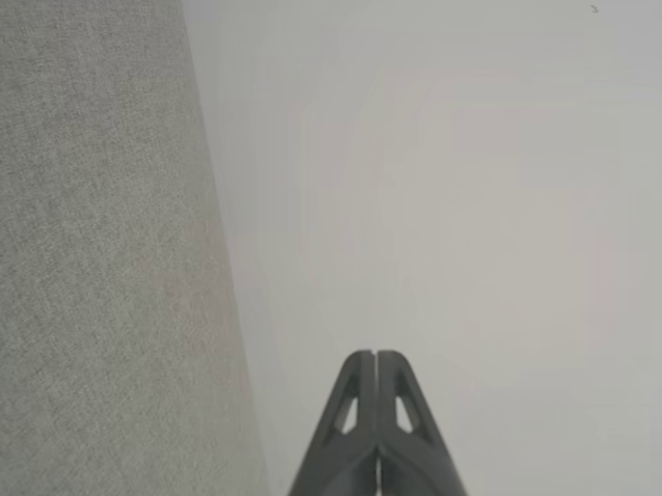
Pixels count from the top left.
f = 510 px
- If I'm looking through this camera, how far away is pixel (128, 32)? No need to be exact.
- Approximately 284 millimetres
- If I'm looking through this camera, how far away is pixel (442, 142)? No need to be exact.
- Approximately 522 millimetres
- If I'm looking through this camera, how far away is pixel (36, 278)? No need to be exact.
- Approximately 201 millimetres
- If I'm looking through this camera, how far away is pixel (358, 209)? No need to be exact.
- Approximately 557 millimetres
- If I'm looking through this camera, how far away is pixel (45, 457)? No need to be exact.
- Approximately 198 millimetres
